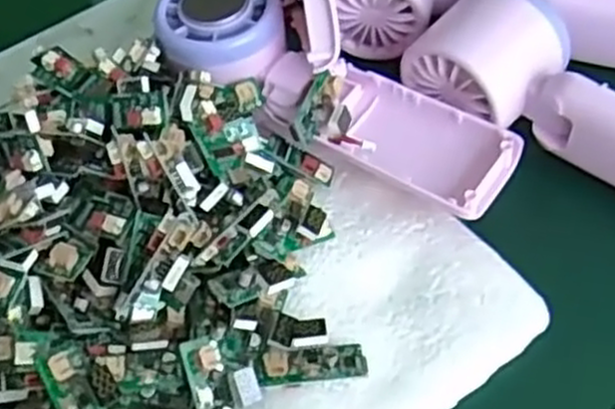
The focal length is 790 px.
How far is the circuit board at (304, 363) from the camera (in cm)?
28.5
